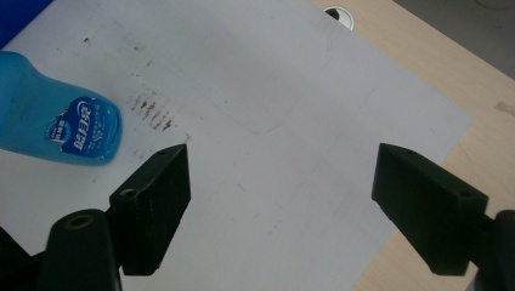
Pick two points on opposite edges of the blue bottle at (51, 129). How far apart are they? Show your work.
Real size ≈ 7.6 cm
Endpoints: (45, 158), (63, 82)
Apparent size = √((63 − 45)² + (158 − 82)²) = 78 px
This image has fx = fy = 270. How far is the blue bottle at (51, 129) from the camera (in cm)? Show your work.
Distance = focal length × real size ÷ apparent size = 270 × 7.6 ÷ 78 = 26.3 cm
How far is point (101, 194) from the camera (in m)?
0.344
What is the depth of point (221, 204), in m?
0.338
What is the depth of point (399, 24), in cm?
38.6
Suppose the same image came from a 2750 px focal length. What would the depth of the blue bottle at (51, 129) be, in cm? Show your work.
Distance = focal length × real size ÷ apparent size = 2750 × 7.6 ÷ 78 = 267.9 cm
